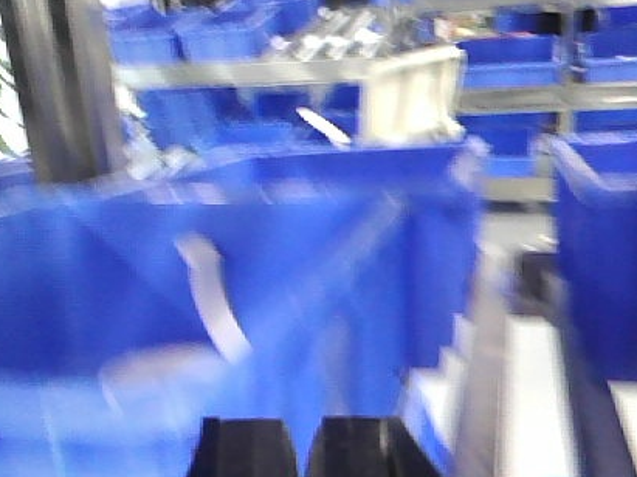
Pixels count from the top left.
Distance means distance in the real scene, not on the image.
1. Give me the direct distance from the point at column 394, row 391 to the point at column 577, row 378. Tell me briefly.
Around 5.5 in.
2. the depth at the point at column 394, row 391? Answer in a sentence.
Its depth is about 23.7 in.
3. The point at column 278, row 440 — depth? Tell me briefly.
About 4.2 in from the camera.
